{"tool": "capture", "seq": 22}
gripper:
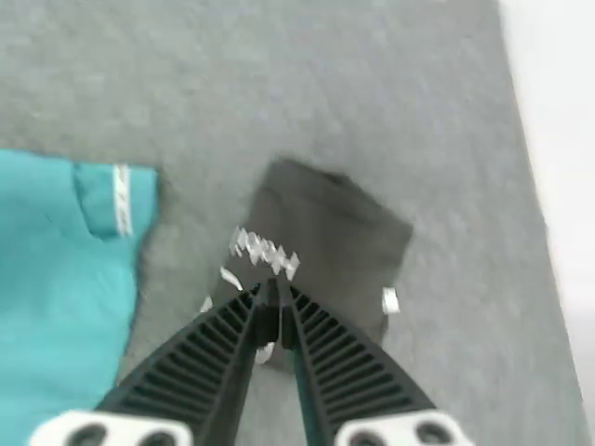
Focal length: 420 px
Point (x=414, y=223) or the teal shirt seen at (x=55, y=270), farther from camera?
point (x=414, y=223)

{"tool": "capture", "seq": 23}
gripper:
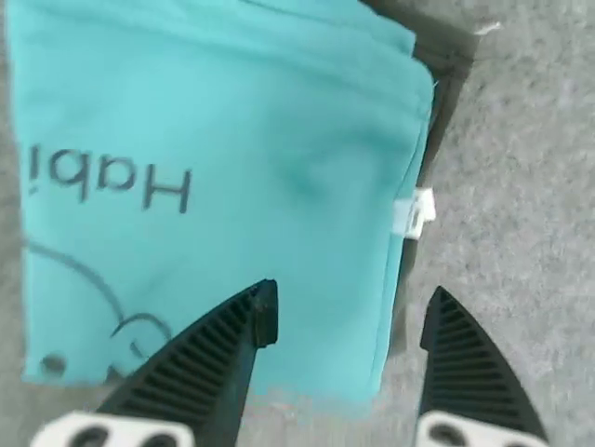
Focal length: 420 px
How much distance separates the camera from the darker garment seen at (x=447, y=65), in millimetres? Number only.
176

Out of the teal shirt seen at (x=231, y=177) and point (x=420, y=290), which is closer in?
teal shirt seen at (x=231, y=177)

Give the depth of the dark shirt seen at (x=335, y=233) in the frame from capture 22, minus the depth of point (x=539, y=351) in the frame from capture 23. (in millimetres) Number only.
117

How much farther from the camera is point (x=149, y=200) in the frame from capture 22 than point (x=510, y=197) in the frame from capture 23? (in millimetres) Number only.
109

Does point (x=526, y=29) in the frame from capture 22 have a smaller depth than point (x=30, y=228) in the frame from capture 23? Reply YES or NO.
NO

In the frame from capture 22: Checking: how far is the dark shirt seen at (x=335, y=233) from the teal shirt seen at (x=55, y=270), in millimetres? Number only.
213

